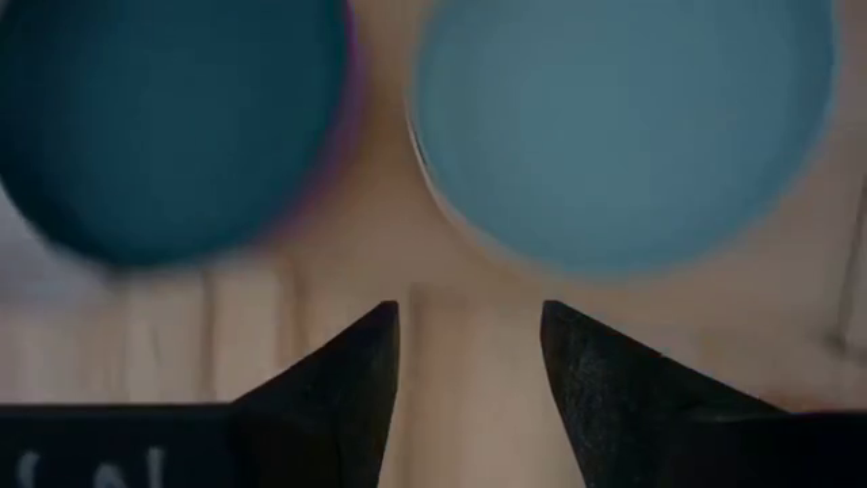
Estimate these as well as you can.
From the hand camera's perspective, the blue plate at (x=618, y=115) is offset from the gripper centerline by 0.043 m up.
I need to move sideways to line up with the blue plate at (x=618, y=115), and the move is 0.078 m right.
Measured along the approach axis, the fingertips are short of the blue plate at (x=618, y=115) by 0.127 m.
